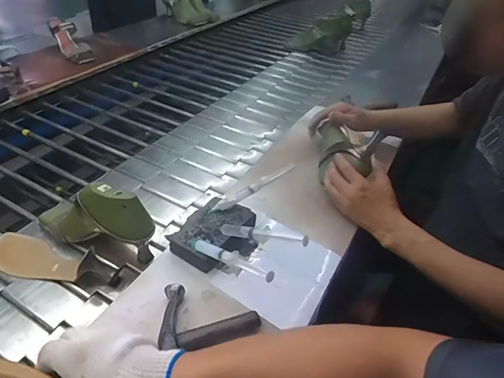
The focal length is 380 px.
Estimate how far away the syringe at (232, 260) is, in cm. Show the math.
Edge pixels: (191, 241), (274, 277)
Actual size across the view: about 12.6 cm
Apparent size = sqrt((274 - 191)^2 + (277 - 241)^2) = 90 px
Depth = focal length * actual size / apparent size = 380 * 12.6 / 90 = 53.2 cm
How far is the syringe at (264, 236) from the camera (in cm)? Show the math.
Edge pixels: (220, 231), (308, 239)
Actual size across the view: about 13.0 cm
Apparent size = sqrt((308 - 220)^2 + (239 - 231)^2) = 88 px
Depth = focal length * actual size / apparent size = 380 * 13.0 / 88 = 56.1 cm
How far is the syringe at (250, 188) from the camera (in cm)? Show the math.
Edge pixels: (212, 211), (295, 165)
Actual size across the view: about 16.3 cm
Apparent size = sqrt((295 - 212)^2 + (211 - 165)^2) = 95 px
Depth = focal length * actual size / apparent size = 380 * 16.3 / 95 = 65.2 cm
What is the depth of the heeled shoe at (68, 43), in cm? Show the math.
Edge pixels: (53, 17), (85, 63)
Actual size across the view: about 18.7 cm
Apparent size = sqrt((85 - 53)^2 + (63 - 17)^2) = 56 px
Depth = focal length * actual size / apparent size = 380 * 18.7 / 56 = 126.9 cm
